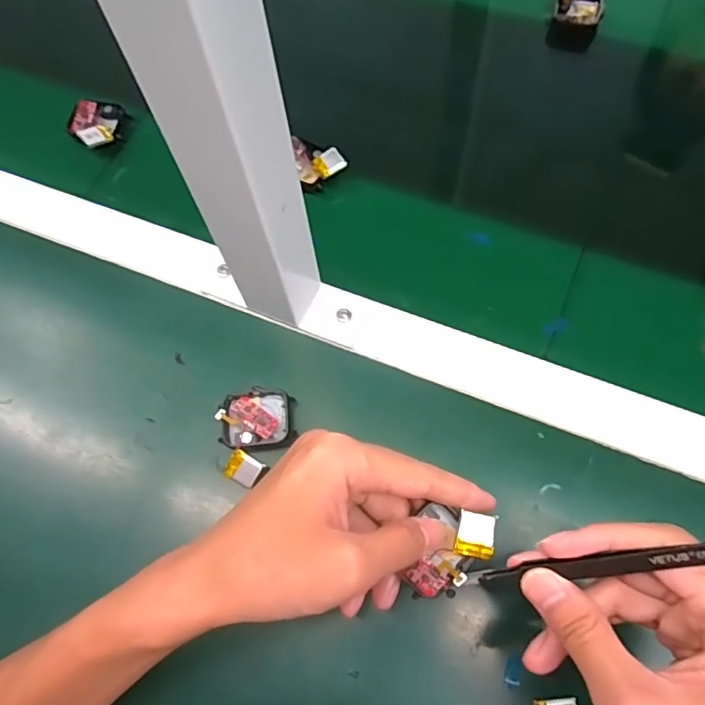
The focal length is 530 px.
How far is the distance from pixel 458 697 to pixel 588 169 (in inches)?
41.64

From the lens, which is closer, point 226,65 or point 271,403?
point 226,65

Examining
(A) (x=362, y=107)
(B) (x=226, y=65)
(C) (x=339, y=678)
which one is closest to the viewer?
(B) (x=226, y=65)

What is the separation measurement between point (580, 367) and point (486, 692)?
206mm

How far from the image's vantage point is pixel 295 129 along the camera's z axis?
34.66 inches

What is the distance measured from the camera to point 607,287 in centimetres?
37.8

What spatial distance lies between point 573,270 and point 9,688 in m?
0.401

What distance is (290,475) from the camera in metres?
0.225

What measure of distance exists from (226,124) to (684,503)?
0.317m

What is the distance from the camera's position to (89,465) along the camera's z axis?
1.095 feet

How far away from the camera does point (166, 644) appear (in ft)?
0.687

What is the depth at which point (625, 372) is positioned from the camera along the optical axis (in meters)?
0.341

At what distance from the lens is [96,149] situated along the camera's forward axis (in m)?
0.446

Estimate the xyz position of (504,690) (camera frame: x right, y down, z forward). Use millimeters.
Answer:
(84, 186, 268)

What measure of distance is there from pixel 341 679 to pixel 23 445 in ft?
0.824

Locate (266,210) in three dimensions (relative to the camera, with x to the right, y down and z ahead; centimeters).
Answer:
(-4.2, -6.7, 27.4)

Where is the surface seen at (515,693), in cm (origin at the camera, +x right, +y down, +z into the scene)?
(8.9, 18.7, 26.8)

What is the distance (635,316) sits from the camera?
1.204 feet

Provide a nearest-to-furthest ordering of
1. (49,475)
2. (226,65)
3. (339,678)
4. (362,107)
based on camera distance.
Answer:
(226,65), (339,678), (49,475), (362,107)

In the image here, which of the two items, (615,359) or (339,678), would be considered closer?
(339,678)

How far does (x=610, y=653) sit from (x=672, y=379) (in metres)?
0.200

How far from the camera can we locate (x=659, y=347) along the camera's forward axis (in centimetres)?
35.2

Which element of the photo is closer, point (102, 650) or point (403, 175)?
point (102, 650)
